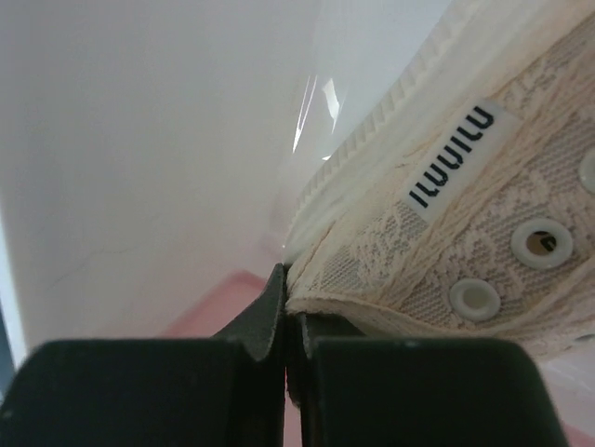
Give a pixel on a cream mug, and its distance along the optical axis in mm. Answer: I can't tell, because I don't see any cream mug.
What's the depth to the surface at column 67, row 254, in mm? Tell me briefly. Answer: Estimated at 107 mm.
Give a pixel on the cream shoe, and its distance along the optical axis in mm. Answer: column 446, row 233, 78 mm
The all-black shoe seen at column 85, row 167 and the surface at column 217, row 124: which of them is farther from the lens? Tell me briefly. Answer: I can't find the all-black shoe in this picture.
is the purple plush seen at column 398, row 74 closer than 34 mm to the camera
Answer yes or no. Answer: This image doesn't seem to have a purple plush in it.
